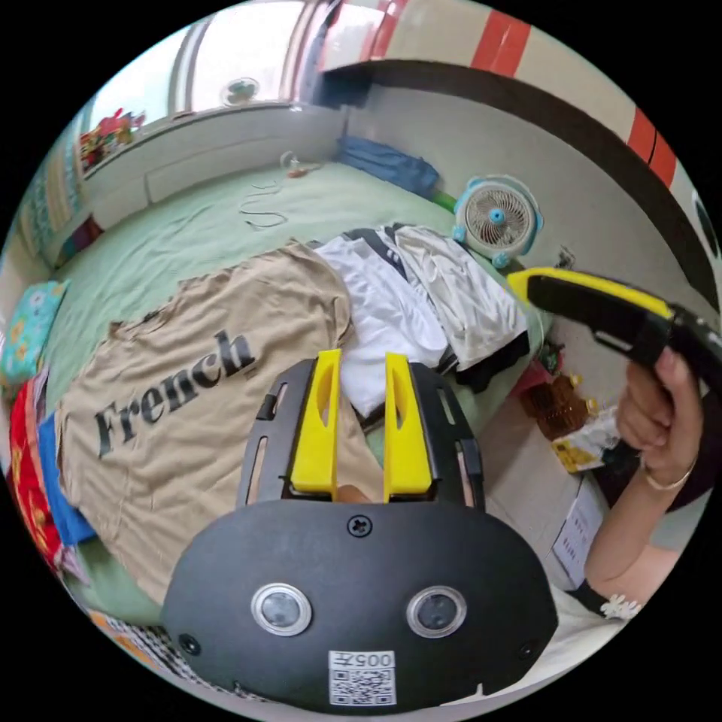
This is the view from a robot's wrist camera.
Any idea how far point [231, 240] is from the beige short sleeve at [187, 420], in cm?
76.0
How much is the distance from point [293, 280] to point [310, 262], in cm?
6.1
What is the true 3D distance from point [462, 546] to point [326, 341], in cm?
43.5
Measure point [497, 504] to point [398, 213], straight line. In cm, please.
191.8
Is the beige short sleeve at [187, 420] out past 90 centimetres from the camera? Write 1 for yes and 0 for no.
0
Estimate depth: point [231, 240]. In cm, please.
70.4
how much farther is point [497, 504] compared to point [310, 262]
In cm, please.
59.6
